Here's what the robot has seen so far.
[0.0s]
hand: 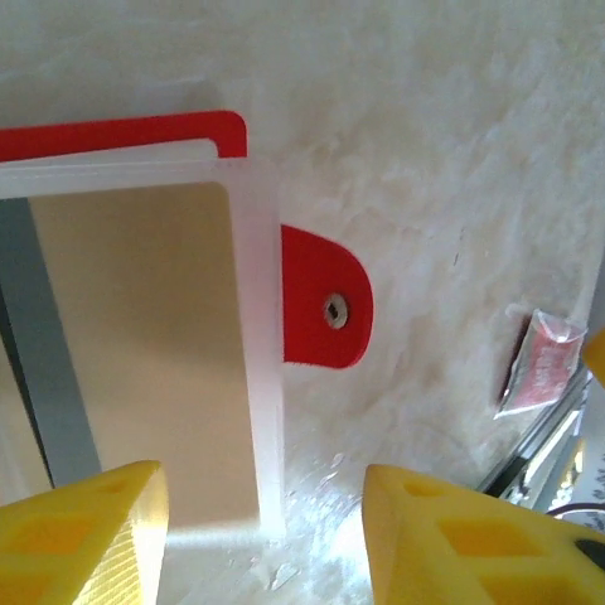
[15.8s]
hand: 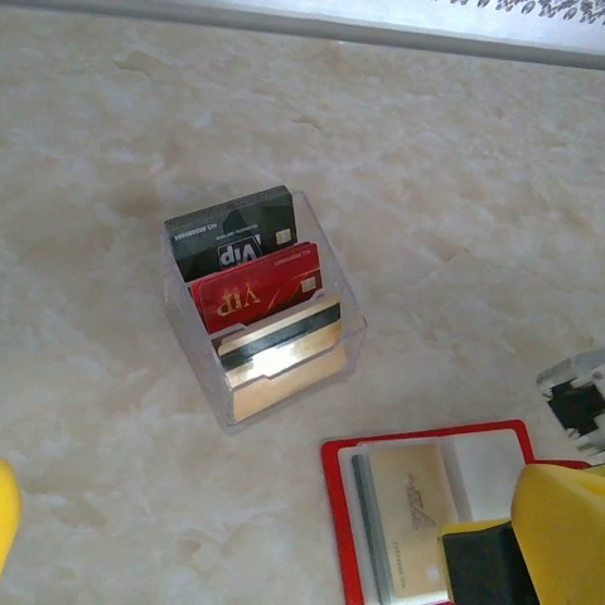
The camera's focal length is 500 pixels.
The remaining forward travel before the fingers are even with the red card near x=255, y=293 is 0.21 metres.
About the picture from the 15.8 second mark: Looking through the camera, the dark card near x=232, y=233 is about 0.31 metres away.
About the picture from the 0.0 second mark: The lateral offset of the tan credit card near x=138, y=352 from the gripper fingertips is 0.03 metres left.
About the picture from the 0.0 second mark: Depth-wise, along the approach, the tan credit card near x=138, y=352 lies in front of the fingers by 0.02 metres.
